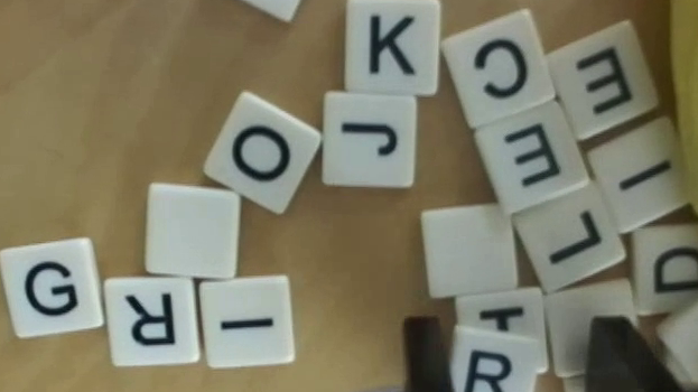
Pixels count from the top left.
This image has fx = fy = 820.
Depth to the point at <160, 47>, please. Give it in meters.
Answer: roughly 0.173 m
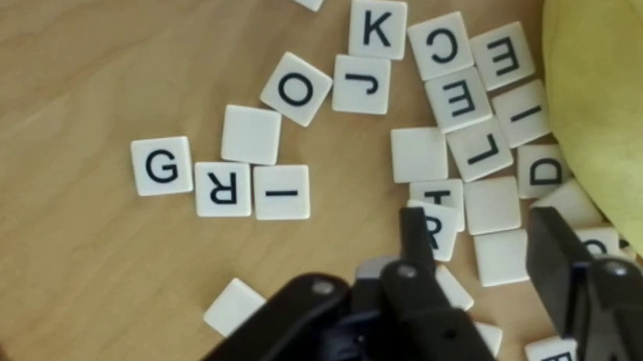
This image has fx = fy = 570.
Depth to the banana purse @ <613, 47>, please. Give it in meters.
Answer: roughly 0.152 m
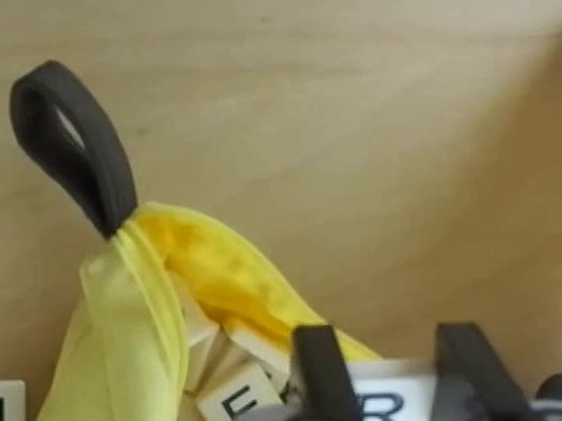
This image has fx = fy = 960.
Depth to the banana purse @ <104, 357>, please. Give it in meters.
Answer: roughly 0.201 m
